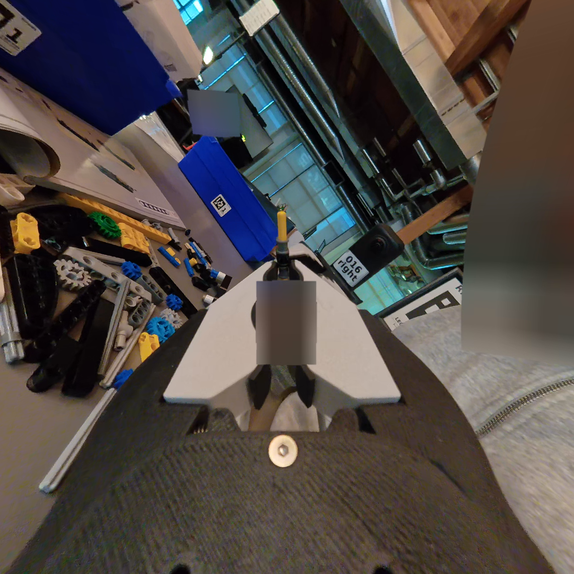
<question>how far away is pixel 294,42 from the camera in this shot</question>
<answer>3.92 metres.</answer>
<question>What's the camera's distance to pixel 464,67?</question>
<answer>2.47 metres.</answer>
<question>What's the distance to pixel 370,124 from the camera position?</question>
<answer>4.13 metres.</answer>
